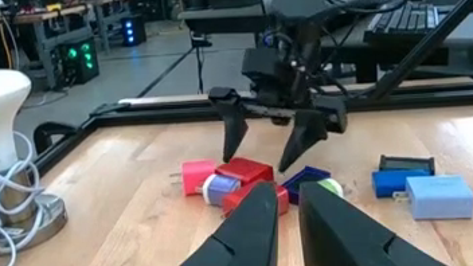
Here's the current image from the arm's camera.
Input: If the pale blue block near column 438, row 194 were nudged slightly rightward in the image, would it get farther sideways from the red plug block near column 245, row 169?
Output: yes
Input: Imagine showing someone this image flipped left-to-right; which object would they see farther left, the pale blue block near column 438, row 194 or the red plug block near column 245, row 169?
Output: the pale blue block
